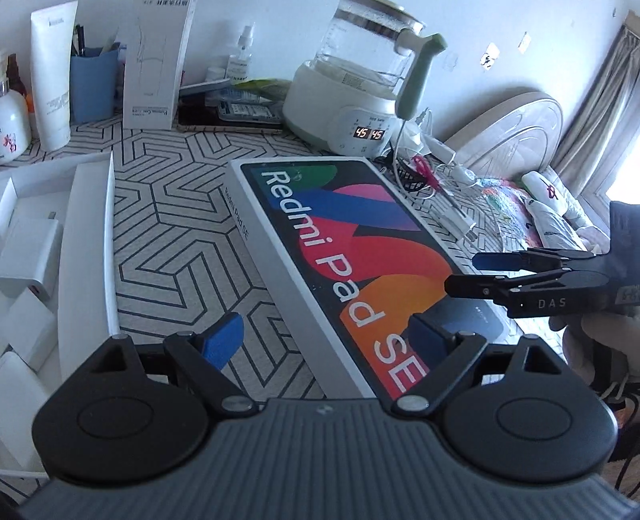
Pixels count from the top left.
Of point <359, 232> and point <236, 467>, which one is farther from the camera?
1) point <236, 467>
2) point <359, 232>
2
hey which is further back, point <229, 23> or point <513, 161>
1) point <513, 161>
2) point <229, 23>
1
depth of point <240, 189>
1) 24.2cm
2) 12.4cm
1
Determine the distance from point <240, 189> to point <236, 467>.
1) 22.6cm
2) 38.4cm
1
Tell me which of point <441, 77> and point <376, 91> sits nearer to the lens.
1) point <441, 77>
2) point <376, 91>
2
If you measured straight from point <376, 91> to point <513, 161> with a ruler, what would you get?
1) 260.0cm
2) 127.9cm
2
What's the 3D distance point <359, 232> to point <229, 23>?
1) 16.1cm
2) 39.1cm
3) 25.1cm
2
